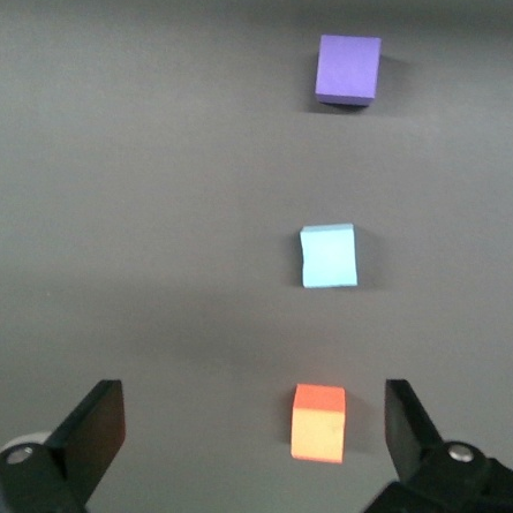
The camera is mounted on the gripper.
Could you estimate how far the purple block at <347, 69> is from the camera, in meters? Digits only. 0.472
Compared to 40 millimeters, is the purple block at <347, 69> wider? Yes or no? Yes
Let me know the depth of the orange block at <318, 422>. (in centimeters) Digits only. 53.1
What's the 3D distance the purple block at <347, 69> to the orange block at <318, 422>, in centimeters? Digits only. 40.4
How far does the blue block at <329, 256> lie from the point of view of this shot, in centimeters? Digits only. 51.8
